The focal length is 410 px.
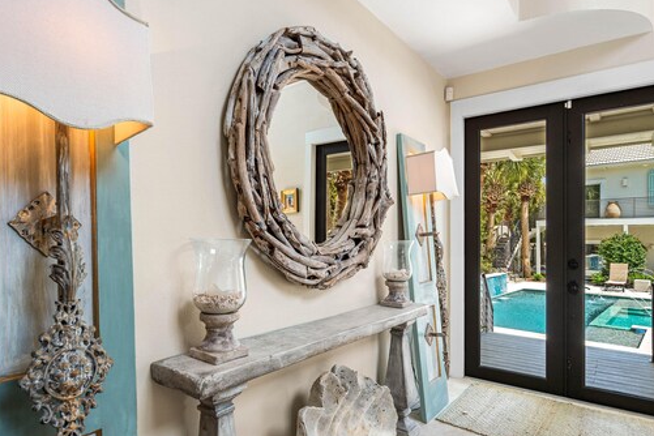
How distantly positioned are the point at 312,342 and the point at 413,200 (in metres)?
1.69

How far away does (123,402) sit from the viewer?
1194 millimetres

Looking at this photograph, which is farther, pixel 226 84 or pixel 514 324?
pixel 514 324

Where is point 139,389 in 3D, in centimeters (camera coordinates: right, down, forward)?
(-63, 57, 131)

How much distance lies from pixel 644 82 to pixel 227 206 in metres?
3.14

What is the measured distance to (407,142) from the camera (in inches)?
121

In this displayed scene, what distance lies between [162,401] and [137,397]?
4.1 inches

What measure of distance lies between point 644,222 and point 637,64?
44.9 inches

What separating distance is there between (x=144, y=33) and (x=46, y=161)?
1.43 ft

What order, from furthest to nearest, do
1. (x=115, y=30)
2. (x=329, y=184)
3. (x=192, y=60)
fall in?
(x=329, y=184) > (x=192, y=60) > (x=115, y=30)

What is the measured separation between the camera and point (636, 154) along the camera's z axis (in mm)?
3161

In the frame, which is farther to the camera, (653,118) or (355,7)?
(653,118)

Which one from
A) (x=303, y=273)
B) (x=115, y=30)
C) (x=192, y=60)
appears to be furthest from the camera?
(x=303, y=273)

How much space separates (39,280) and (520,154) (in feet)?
11.8

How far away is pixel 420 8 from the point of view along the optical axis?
2721mm

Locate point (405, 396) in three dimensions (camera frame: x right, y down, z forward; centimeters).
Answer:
(48, 110, 252)

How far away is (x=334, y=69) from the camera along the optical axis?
7.29 ft

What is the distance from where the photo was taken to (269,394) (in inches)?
72.9

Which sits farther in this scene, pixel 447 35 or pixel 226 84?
pixel 447 35

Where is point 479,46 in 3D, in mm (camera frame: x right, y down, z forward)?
(1169, -1320, 3252)

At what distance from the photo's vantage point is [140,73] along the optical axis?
1.05m

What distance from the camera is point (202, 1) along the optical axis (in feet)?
5.25

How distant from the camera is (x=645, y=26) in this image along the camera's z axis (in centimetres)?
299
